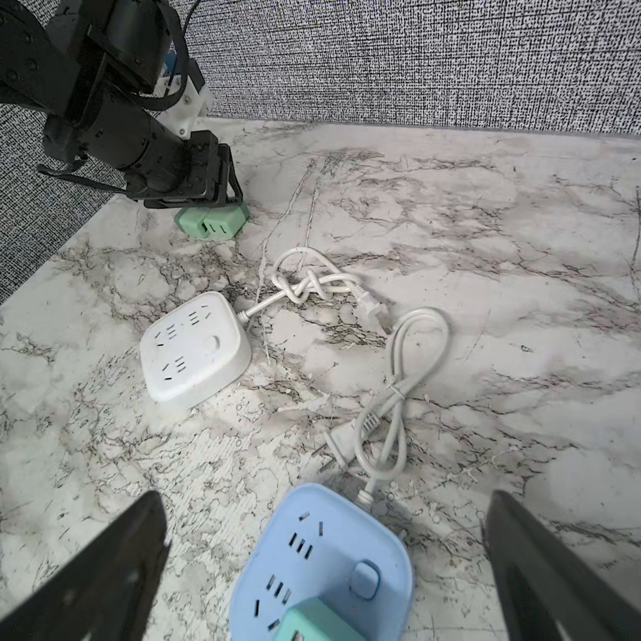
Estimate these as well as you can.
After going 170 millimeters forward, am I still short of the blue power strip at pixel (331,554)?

no

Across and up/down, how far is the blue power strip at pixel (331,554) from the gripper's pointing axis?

left: 1 millimeter, then down: 140 millimeters

